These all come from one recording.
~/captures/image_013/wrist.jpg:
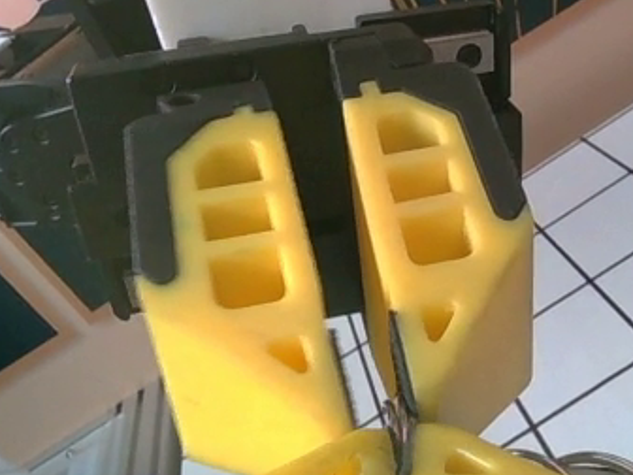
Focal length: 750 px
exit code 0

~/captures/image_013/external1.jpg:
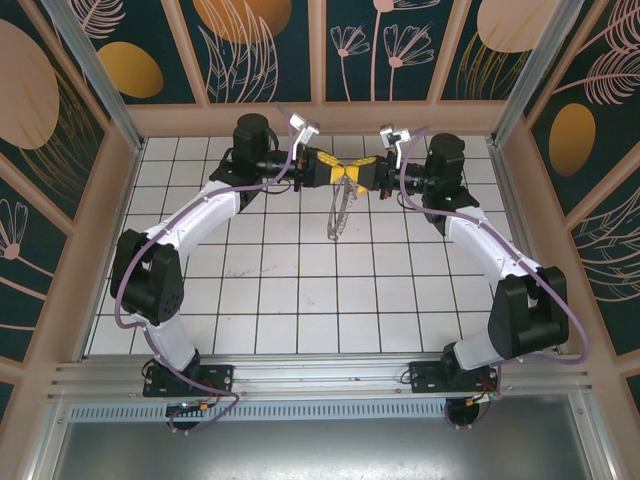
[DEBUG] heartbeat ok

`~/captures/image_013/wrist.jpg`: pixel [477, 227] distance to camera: 11.3 cm.
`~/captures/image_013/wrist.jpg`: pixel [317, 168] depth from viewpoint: 16.3 cm.
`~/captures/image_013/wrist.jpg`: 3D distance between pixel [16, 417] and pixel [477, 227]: 86.2 cm.
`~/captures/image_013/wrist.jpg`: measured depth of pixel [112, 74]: 14.6 cm.
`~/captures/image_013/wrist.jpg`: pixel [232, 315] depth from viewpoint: 10.6 cm.
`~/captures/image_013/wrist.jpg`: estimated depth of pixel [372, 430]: 8.9 cm.
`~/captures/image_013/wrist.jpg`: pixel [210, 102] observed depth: 13.9 cm.
